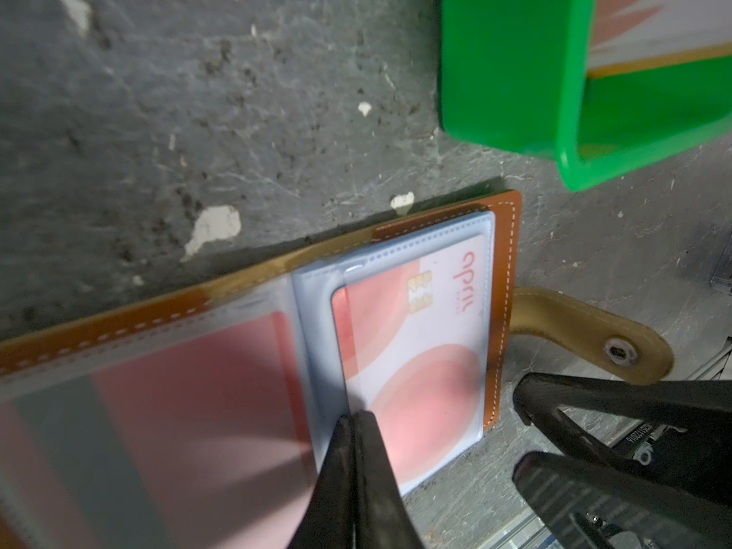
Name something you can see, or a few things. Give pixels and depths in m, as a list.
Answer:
- green tray [511,72]: 0.062 m

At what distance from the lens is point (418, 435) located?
112 mm

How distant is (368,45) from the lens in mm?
72

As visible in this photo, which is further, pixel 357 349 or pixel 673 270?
pixel 673 270

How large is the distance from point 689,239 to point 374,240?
0.918 feet

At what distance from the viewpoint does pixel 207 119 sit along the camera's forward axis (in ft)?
0.197

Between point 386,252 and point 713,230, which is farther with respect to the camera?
point 713,230

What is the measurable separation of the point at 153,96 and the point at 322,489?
0.264ft

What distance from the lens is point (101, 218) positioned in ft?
0.185

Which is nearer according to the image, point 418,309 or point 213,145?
point 213,145

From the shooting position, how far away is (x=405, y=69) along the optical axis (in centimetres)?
7.8

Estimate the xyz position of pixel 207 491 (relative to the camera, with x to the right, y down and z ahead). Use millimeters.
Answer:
(-38, 49, 75)

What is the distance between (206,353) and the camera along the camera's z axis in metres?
0.066

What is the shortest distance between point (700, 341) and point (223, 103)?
1.661 feet

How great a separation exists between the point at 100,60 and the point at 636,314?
0.298 meters

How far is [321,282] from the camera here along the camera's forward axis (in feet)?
0.243

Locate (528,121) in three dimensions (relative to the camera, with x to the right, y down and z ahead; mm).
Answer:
(32, -29, 61)

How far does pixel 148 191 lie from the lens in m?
0.059
